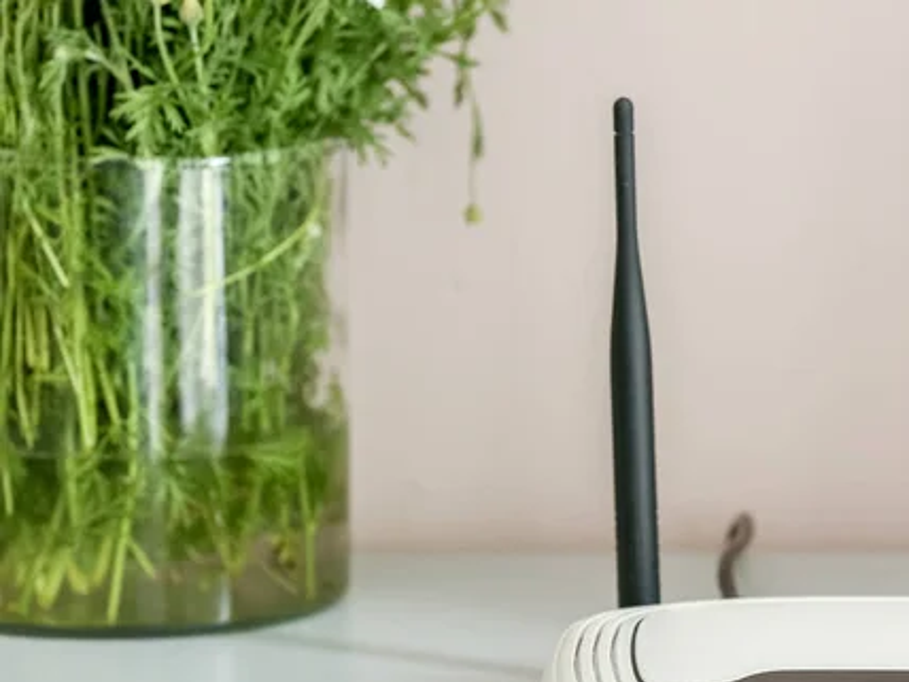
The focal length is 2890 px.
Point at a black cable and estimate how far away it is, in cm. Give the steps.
Location: (733, 553)
Opposite edges: (723, 598), (746, 513)
Size in pixels = sqrt((746 - 723)^2 + (598 - 513)^2) = 88 px
Actual size ≈ 3.3 cm
Depth = focal length * actual size / size in pixels = 2890 * 3.3 / 88 = 108.4 cm
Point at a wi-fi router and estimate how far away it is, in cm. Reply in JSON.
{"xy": [873, 644], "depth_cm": 82.4}
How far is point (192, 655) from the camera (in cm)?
91.6
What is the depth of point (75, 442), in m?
0.91
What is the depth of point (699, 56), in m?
1.07
